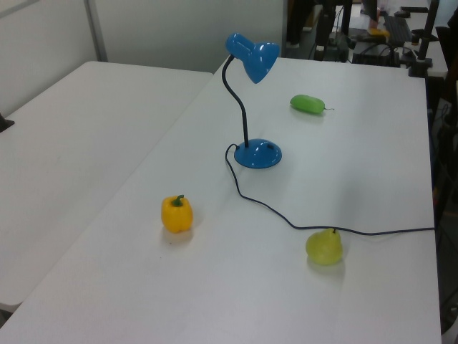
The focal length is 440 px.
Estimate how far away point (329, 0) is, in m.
0.929
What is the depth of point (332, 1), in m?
0.930
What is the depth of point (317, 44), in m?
0.970
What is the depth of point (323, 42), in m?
0.948
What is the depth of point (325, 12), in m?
0.946
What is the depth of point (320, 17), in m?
0.924
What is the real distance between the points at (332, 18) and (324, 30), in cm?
5.0
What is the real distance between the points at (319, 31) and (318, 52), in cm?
5.5
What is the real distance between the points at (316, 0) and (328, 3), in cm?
2.8
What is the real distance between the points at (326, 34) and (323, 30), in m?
0.011
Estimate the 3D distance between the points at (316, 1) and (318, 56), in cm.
11.5
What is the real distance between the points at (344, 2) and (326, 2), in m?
0.041
